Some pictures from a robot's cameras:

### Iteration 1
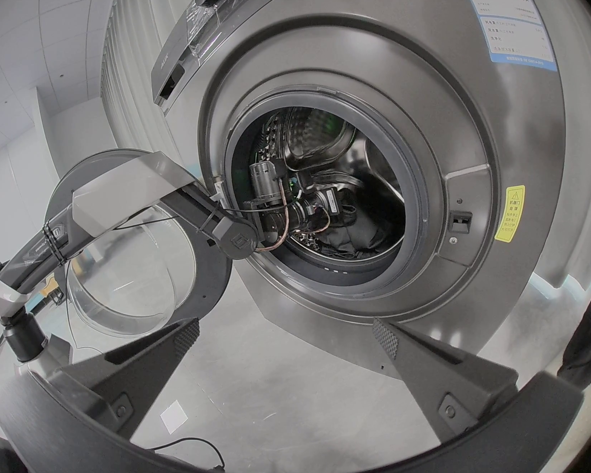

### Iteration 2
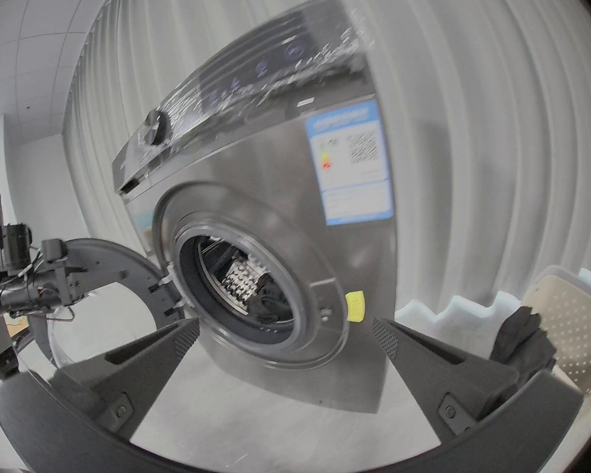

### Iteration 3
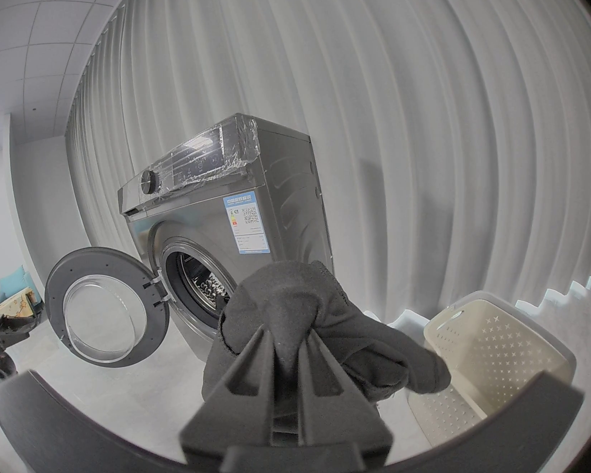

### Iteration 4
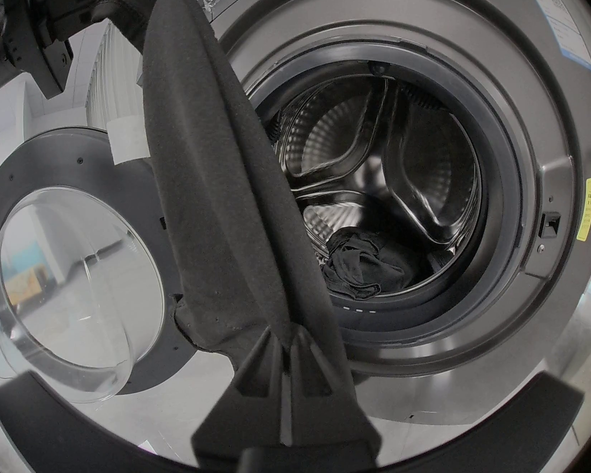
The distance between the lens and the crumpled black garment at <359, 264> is 11 inches.
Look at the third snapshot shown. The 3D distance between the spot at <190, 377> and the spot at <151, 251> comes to 24 inches.
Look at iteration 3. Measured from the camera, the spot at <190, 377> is 26 inches away.
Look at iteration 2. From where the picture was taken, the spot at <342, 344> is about 11 inches away.
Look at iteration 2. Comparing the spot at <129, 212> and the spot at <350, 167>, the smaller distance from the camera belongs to the spot at <350, 167>.
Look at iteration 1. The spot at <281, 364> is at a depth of 20 inches.
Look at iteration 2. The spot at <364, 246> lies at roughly 8 inches from the camera.
